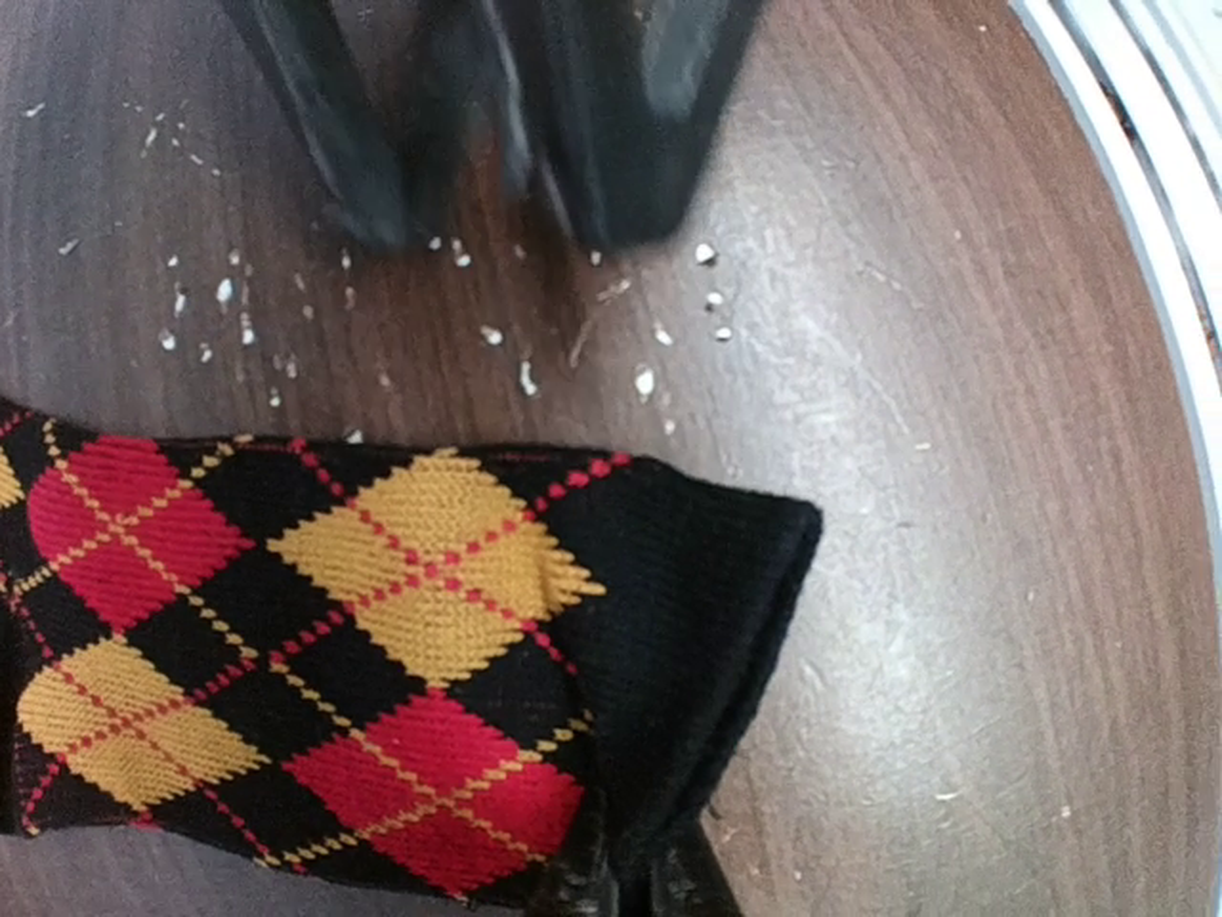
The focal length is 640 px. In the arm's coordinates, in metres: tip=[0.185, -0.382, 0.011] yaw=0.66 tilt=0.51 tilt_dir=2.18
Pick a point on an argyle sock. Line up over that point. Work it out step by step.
Argyle sock: pixel (333, 660)
Spot straight below the gripper: (634, 811)
Error right in the image ≈ -0.047 m
Error up in the image ≈ 0.024 m
Image right, in the arm's axes = (cos(yaw), sin(yaw)) = (cos(0.66), sin(0.66)) = (0.790, 0.613)
Image up, in the arm's axes = (-sin(yaw), cos(yaw)) = (-0.613, 0.790)
Move = error right * image right + error up * image up = -0.047 * (0.790, 0.613) + 0.024 * (-0.613, 0.790) = (-0.052, -0.010) m
New position = tip + move = (0.185, -0.382) + (-0.052, -0.010) = (0.133, -0.392) m
Length of the move = sqrt((-0.052)^2 + (-0.010)^2) = 0.053 m
Lined up before the move (within 0.02 m)? 0.053 >= 0.02, so no
